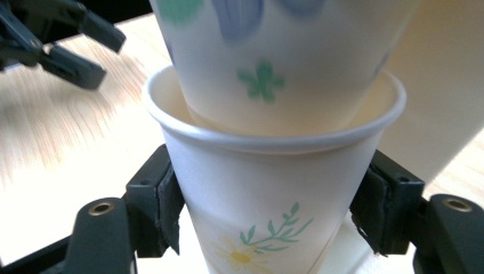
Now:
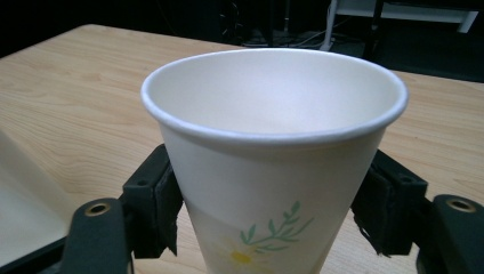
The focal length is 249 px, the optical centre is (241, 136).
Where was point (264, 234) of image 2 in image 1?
moved
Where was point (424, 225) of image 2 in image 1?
on the gripper
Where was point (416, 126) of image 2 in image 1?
out of view
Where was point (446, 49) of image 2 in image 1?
out of view
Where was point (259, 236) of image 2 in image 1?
moved
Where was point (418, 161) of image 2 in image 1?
out of view
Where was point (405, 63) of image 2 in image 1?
out of view
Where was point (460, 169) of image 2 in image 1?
out of view
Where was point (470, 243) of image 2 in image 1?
on the gripper
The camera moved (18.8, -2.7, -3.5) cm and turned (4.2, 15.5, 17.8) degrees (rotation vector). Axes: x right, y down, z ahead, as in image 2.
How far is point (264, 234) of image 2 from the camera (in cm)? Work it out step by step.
Match in image 1: it moved, so can't triangulate
Depth ≈ 6.2 cm
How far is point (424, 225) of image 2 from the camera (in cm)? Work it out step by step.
Match in image 1: it moves with the camera, so can't triangulate
Depth ≈ 6.4 cm
